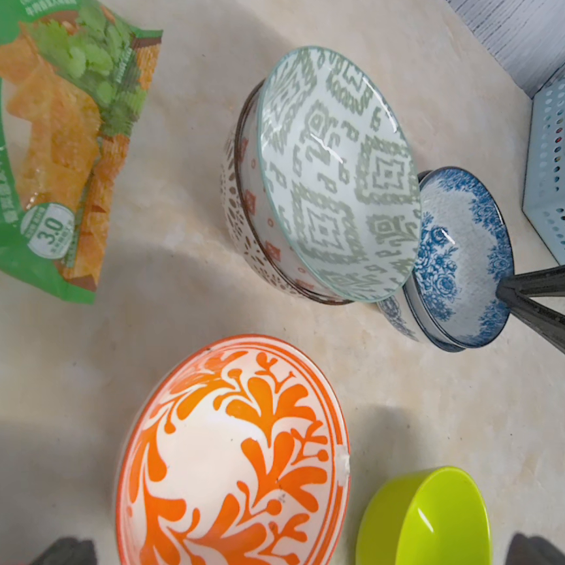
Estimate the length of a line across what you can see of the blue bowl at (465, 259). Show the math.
True size ≈ 10.8 cm
Opposite edges: (453, 341), (474, 176)
Apparent size = sqrt((474 - 453)^2 + (341 - 176)^2) = 166 px
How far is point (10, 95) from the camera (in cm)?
15.3
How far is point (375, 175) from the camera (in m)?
0.259
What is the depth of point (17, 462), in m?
0.175
